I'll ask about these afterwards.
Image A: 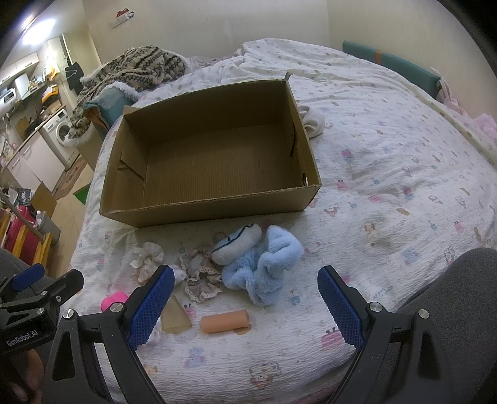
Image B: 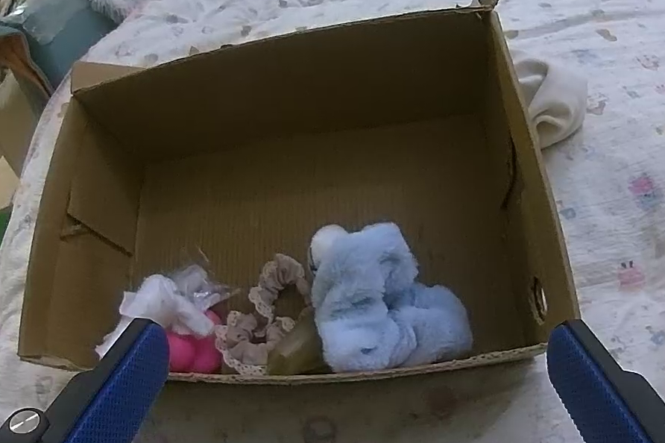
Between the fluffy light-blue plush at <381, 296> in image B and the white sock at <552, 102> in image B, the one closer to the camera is the fluffy light-blue plush.
